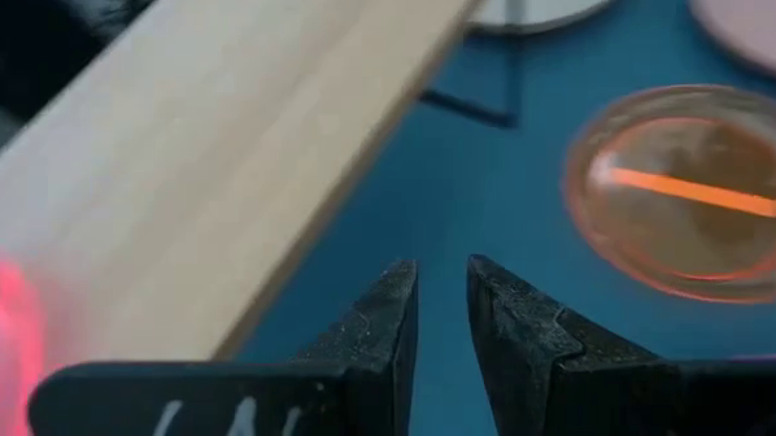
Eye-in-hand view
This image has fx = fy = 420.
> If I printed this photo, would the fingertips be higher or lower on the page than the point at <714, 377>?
higher
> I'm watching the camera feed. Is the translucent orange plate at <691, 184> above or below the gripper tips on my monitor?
above
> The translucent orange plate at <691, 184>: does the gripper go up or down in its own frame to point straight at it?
down
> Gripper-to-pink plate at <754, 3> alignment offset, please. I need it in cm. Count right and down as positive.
[26.4, -9.4]
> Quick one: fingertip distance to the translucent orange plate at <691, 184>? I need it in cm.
25.2
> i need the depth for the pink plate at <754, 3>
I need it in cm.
32.7
